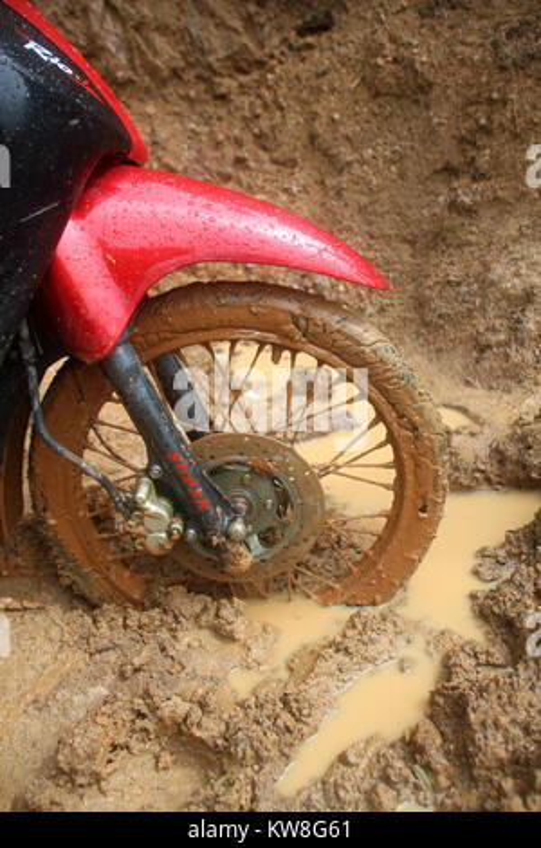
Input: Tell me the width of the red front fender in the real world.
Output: The estimated width of the red front fender is 105 millimeters.
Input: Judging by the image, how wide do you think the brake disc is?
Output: The brake disc is roughly 191 millimeters across.
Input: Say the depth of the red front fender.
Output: The camera is separated from the red front fender by 802 millimeters.
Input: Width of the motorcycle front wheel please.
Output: The width across the motorcycle front wheel works out to 548 millimeters.
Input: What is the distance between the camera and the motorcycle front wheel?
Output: Judging by eye, the motorcycle front wheel is 914 millimeters from the camera.
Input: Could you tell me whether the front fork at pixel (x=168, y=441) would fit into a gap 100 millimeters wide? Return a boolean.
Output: true
